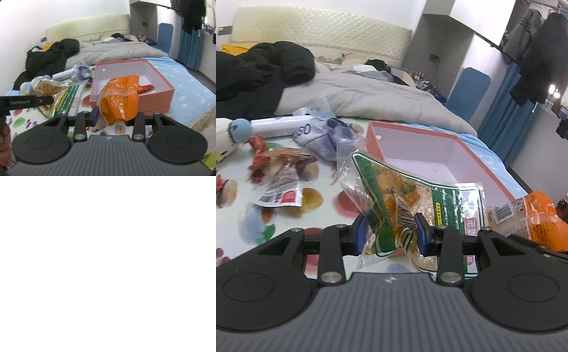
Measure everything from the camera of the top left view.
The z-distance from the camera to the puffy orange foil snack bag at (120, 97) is 0.1 m.
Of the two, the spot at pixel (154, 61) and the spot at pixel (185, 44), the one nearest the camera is the spot at pixel (154, 61).
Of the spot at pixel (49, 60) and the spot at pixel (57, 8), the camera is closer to the spot at pixel (49, 60).
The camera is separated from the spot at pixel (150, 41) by 1.8 m.
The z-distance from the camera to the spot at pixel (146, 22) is 1.8 m.
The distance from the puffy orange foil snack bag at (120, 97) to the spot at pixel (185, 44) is 2.5 m.
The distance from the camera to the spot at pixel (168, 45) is 1.4 m.
